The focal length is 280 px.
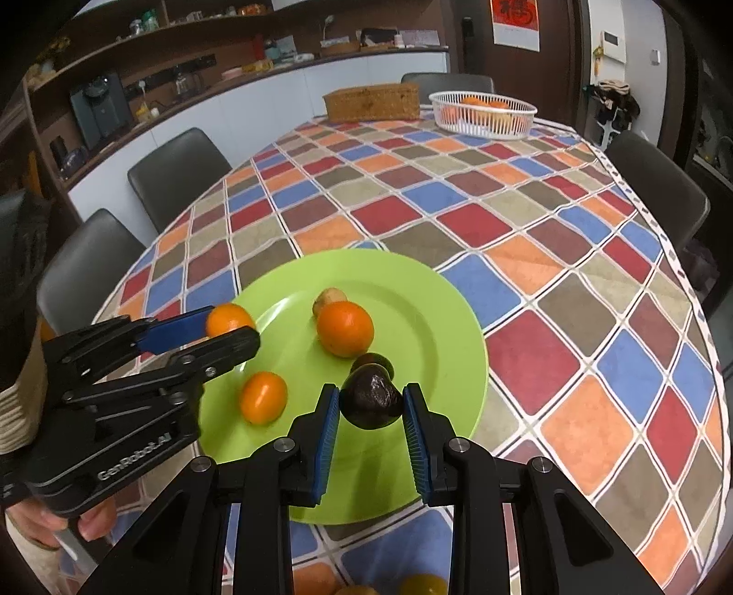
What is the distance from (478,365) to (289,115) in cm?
173.0

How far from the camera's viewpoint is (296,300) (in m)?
0.240

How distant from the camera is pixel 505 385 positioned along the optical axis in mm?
178

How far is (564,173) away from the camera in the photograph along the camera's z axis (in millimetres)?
367

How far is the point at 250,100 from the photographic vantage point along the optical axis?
0.997 meters

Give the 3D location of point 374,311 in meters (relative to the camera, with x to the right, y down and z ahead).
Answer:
(0.002, -0.003, 0.225)

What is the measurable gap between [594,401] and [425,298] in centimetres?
15.8

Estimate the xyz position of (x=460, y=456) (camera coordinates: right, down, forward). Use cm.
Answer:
(2.5, 4.0, 7.0)

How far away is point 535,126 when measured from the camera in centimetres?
55.8

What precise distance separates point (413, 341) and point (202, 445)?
0.170m

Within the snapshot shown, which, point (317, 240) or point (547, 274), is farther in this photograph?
point (317, 240)

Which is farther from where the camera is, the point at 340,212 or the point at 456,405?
the point at 340,212

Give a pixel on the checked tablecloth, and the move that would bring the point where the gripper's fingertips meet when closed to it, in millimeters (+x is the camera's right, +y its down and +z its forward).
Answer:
[526,238], offset (168, -120, 137)

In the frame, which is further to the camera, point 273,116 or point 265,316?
point 273,116

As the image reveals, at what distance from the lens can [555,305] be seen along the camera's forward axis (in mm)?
211

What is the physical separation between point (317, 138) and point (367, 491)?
28.04 inches

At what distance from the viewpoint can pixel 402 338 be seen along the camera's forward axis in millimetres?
206

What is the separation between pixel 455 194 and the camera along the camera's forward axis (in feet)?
1.097

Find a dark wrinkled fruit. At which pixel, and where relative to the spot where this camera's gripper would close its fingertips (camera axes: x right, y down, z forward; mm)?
(372, 399), offset (0, -3, -20)
